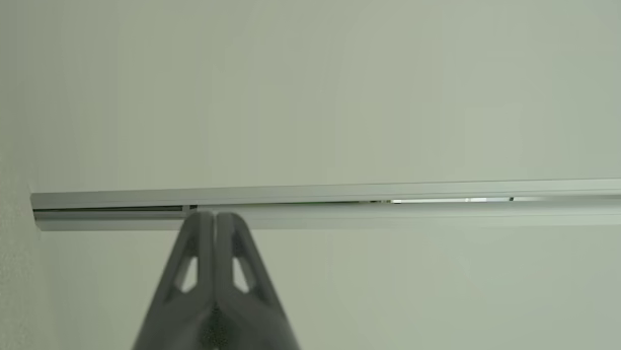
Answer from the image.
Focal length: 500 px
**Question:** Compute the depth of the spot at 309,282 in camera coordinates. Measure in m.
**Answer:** 0.809 m

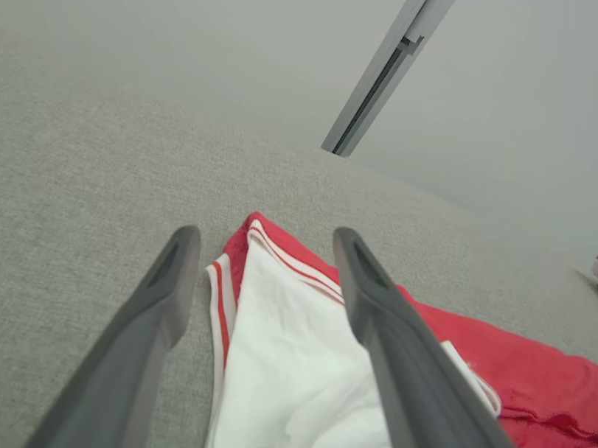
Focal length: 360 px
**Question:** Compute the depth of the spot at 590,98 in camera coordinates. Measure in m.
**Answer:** 0.719 m

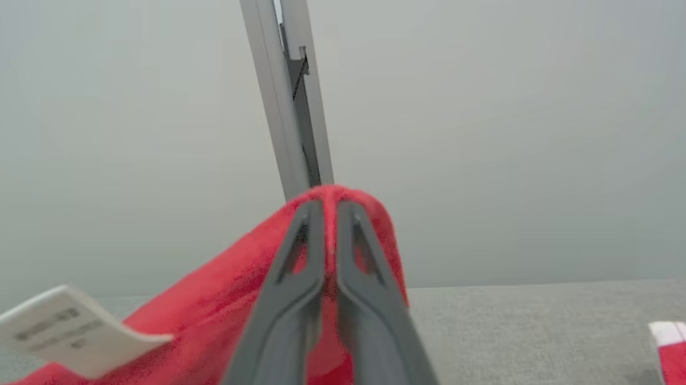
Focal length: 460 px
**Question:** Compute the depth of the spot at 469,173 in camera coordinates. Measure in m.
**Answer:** 0.592 m

